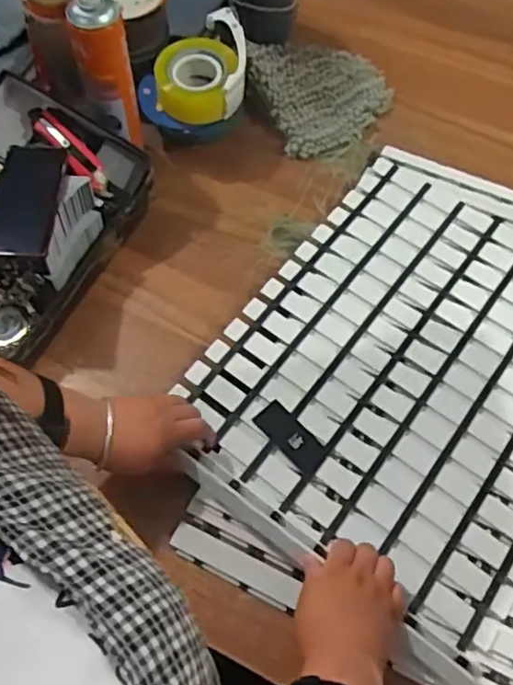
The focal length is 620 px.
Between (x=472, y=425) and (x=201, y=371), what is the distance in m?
0.331

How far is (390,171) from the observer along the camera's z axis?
933 mm

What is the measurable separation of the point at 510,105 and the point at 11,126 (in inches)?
32.14

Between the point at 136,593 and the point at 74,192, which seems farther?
the point at 74,192

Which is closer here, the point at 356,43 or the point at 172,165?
the point at 172,165

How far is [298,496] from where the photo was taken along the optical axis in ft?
2.249

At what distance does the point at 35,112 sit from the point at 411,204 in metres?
0.544

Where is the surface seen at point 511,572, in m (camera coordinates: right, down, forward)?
(0.268, 0.242, 0.654)

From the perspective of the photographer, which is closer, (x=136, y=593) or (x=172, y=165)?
(x=136, y=593)

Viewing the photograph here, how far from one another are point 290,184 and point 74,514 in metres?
0.739

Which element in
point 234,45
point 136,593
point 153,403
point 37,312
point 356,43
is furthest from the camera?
point 356,43

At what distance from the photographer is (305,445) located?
0.717 meters

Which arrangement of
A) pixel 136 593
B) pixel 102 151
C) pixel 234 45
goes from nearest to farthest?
pixel 136 593
pixel 102 151
pixel 234 45

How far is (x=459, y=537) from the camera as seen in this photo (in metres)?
0.673

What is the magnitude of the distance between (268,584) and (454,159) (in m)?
0.711

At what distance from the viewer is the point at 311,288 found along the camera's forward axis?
82.8cm

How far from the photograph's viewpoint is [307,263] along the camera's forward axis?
834 millimetres

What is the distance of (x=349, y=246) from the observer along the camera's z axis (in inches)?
34.21

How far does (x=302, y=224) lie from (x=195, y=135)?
0.737ft

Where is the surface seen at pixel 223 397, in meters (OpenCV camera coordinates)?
(-0.040, 0.067, 0.748)

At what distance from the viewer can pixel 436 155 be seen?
0.991 m

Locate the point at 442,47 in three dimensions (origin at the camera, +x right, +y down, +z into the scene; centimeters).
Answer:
(34.0, -53.9, 113.0)

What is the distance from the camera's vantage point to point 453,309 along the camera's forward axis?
2.682ft
